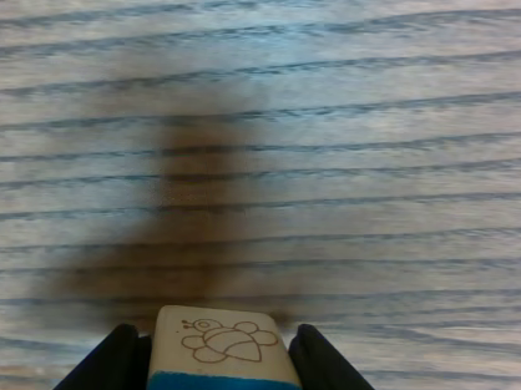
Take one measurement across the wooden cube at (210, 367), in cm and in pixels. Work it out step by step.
Actual span ~ 2.7 cm
Edges: (150, 367), (293, 367)
Span in pixels = 293 - 150 = 143 px
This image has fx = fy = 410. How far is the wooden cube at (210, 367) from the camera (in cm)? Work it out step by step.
Depth = focal length * actual span / span in pixels = 410 * 2.7 / 143 = 7.7 cm
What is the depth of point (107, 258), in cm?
10.2
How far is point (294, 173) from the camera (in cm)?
10.0
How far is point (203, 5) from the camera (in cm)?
9.3
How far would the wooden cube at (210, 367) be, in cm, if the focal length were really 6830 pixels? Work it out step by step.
Depth = focal length * actual span / span in pixels = 6830 * 2.7 / 143 = 129.0 cm
